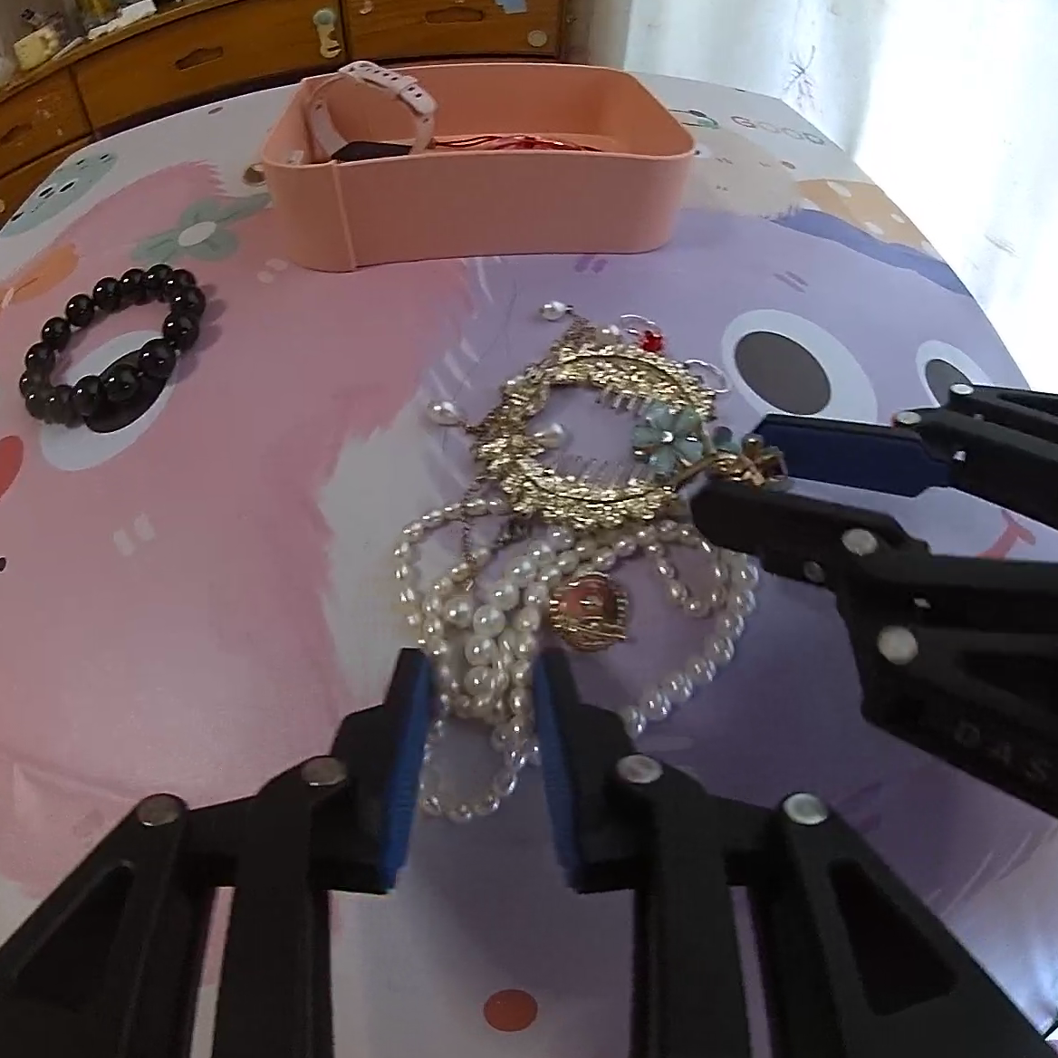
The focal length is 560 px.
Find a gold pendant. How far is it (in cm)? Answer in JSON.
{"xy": [590, 610], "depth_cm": 13.9}
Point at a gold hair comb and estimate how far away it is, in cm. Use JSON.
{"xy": [590, 434], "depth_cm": 16.5}
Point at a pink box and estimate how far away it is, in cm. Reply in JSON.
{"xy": [478, 170], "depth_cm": 17.2}
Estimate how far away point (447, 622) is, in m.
0.138
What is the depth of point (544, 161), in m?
0.170
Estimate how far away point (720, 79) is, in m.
0.424
